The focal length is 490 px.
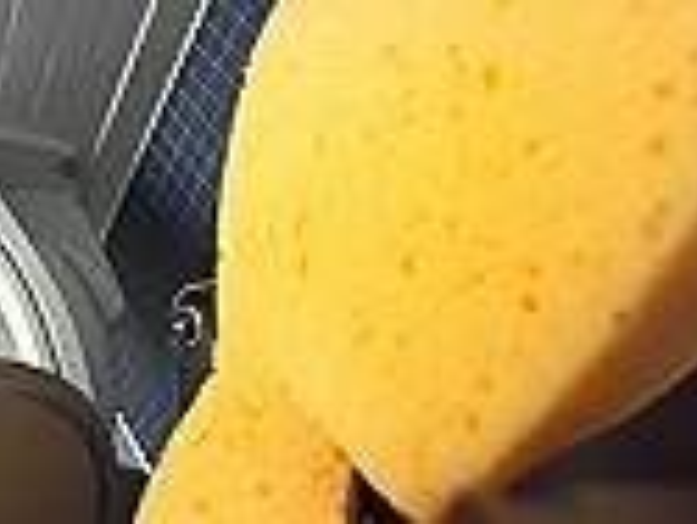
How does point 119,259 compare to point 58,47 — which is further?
point 119,259

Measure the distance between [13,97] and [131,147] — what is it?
0.946 feet

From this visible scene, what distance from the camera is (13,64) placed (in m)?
0.852

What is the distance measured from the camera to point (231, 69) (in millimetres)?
985

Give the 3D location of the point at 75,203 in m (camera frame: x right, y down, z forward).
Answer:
(-0.631, -0.135, 1.082)

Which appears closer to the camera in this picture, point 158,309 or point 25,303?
point 25,303

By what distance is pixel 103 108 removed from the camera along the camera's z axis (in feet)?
3.425

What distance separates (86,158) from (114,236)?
248 mm

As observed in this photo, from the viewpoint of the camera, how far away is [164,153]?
1.127 meters

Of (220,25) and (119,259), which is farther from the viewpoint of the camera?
(119,259)

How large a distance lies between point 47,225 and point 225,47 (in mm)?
532

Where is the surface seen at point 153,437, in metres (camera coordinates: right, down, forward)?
(-0.524, 0.472, 1.267)

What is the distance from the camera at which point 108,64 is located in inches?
38.60

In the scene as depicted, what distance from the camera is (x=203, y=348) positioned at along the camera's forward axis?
66.1 centimetres

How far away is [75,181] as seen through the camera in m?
1.077

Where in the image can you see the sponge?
(487, 236)

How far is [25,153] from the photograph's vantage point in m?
0.949

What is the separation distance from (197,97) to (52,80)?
28.3cm
